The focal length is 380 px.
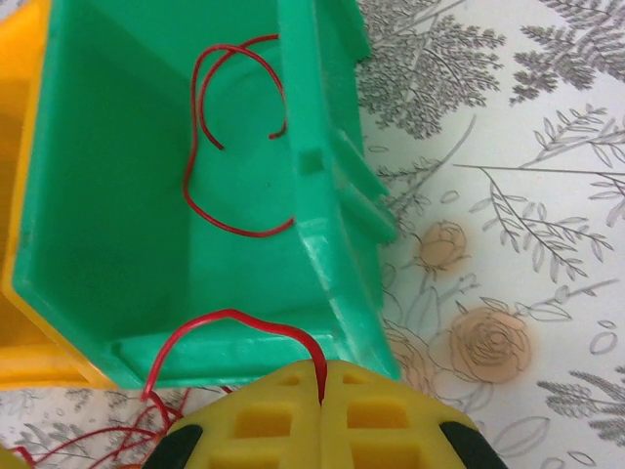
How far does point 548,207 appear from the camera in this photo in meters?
0.14

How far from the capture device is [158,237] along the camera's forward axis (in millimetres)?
182

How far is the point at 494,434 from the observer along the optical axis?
12.9cm

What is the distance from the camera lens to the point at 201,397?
0.602ft

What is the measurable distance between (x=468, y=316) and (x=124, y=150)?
0.533 feet

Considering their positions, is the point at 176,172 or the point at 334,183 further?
the point at 176,172

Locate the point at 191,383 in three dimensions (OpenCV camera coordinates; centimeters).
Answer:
(-4.8, 5.7, 14.6)

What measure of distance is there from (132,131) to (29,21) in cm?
7.1

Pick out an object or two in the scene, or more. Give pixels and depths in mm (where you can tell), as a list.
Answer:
- yellow bin (20, 176): 148 mm
- red cable (235, 315)

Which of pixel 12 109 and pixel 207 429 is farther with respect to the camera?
pixel 12 109

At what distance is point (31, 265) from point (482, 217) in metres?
0.16

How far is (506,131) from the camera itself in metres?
0.15

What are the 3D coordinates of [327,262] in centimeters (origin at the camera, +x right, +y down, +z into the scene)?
(0.3, 0.7, 9.4)

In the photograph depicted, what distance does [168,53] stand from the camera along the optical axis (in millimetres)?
202

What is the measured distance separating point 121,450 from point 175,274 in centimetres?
10.0

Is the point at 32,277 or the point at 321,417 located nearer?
the point at 321,417

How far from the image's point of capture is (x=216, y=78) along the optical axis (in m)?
0.22

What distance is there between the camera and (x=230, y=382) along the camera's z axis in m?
0.14
